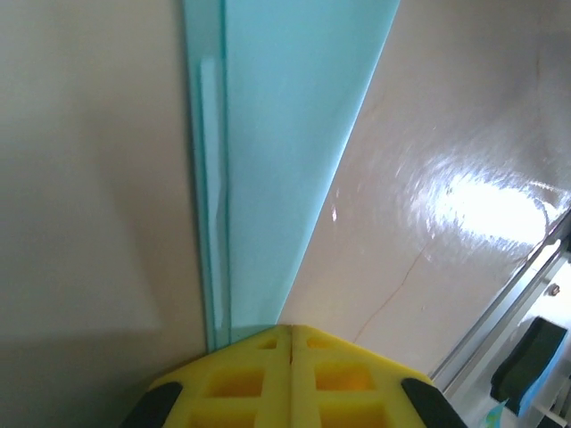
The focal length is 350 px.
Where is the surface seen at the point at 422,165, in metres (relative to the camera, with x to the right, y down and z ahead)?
(0.041, -0.014, 0.105)

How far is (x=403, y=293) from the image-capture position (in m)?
0.13

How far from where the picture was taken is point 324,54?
69mm

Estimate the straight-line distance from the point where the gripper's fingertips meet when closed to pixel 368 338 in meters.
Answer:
0.04

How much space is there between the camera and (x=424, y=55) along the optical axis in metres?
0.09

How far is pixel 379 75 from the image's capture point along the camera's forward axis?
0.266ft

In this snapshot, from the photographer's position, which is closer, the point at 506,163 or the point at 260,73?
the point at 260,73

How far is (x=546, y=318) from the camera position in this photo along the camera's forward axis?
11.45 inches

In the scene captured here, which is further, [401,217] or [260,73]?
[401,217]

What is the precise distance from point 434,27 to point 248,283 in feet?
0.26

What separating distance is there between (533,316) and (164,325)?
287mm

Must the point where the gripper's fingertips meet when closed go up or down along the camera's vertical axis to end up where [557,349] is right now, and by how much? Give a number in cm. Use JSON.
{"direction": "down", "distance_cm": 6.3}

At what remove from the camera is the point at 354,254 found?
0.10 meters

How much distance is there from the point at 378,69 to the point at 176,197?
0.05 m

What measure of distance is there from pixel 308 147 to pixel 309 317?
1.91 inches

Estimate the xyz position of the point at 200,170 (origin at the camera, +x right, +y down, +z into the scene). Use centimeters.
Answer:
(-1.5, -0.8, 6.2)

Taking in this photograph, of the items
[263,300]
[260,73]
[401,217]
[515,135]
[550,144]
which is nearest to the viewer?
[260,73]

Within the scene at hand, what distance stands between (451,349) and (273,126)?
6.68 inches

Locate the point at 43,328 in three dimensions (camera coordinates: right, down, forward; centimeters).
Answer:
(-3.9, 1.9, 5.6)

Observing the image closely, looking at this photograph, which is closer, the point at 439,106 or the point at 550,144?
the point at 439,106

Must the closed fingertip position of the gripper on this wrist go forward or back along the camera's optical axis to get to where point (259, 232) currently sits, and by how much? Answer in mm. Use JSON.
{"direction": "back", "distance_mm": 18}

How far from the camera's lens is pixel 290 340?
8.1 centimetres

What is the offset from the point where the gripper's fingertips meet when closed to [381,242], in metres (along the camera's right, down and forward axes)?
(0.027, -0.026, 0.012)

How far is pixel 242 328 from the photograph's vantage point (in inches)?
3.24

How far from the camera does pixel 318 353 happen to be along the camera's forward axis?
74mm

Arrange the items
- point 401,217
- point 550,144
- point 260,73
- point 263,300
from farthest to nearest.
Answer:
1. point 550,144
2. point 401,217
3. point 263,300
4. point 260,73
